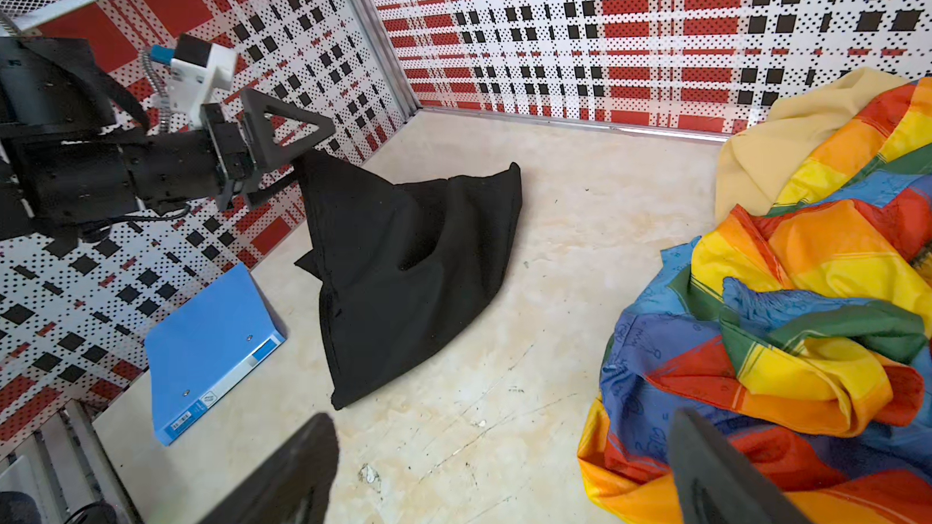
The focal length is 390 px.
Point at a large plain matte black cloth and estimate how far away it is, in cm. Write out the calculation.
Location: (410, 251)
Opposite edges: (321, 280), (503, 275)
Size in the image = √((503 − 321)² + (280 − 275)²) = 182 px
Physical size ≈ 21.9 cm
Distance = focal length × physical size / size in the image = 390 × 21.9 / 182 = 46.9 cm
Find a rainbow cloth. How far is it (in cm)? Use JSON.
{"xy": [840, 330], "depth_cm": 24.6}
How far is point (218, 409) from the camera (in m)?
0.481
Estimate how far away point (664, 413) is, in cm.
28.0
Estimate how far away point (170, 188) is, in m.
0.323
